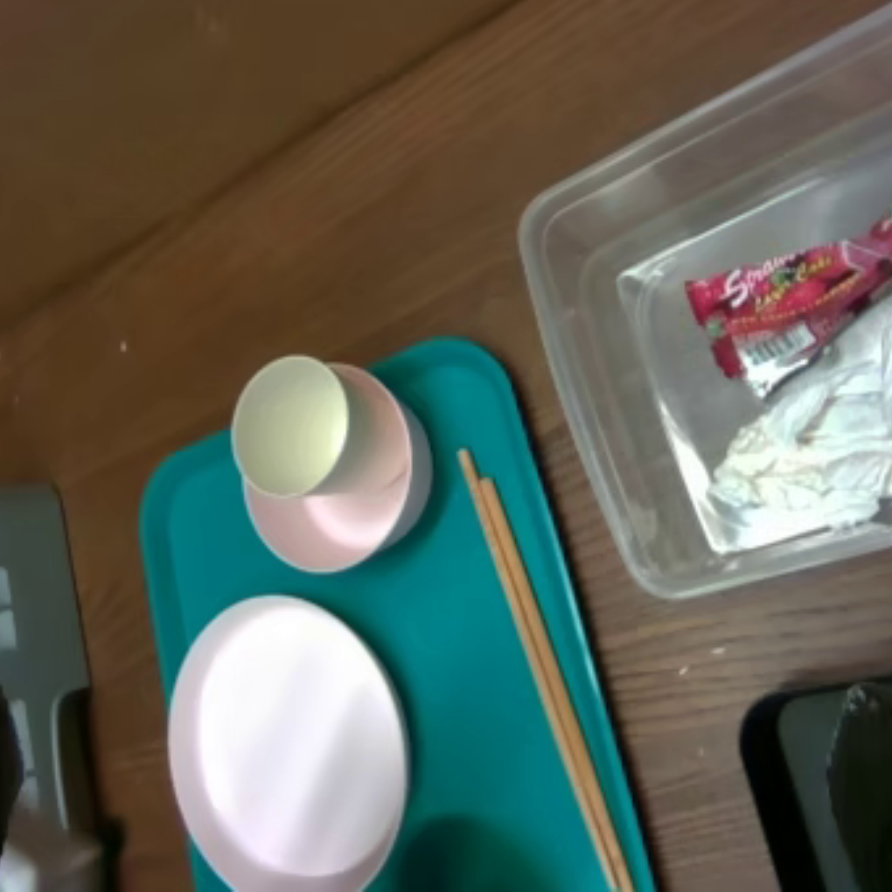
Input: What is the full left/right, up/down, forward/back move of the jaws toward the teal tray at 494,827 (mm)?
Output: right 39 mm, down 326 mm and forward 256 mm
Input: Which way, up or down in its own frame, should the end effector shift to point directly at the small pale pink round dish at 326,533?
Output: down
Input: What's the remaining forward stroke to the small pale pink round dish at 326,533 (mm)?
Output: around 346 mm
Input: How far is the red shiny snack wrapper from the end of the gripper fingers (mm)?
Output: around 336 mm
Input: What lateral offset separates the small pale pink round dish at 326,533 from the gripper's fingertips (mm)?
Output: left 56 mm
